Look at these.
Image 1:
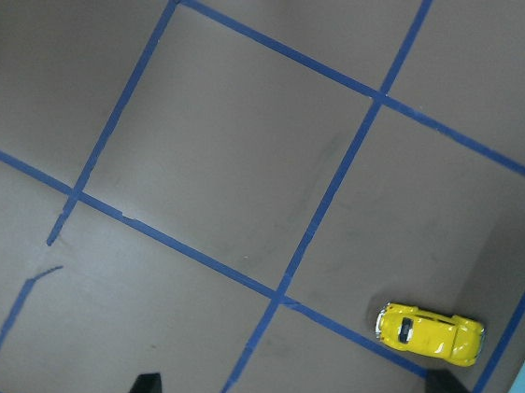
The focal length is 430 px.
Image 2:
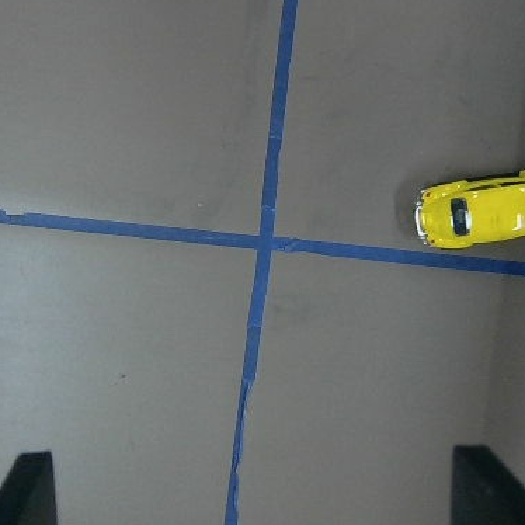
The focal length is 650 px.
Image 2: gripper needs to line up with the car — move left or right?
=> right
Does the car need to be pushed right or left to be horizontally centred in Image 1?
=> left
